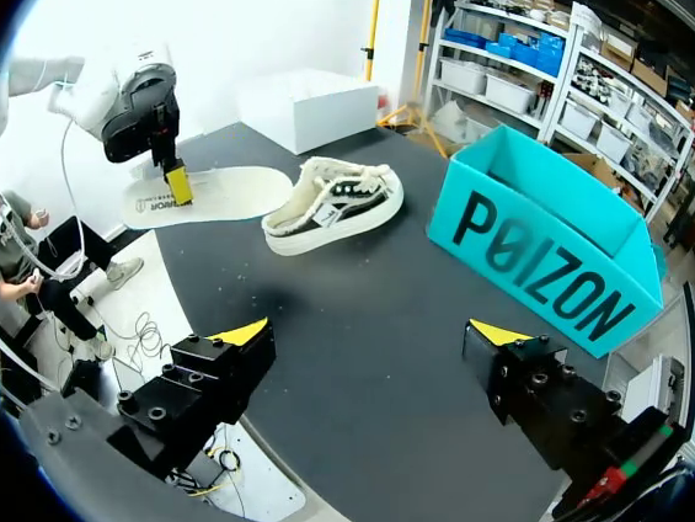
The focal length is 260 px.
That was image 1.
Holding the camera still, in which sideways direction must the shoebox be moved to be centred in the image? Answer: left
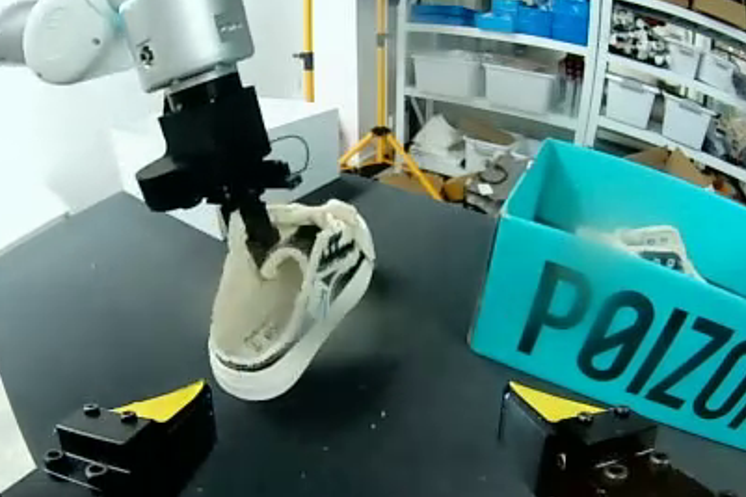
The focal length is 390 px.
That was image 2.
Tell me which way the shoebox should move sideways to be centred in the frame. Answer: left
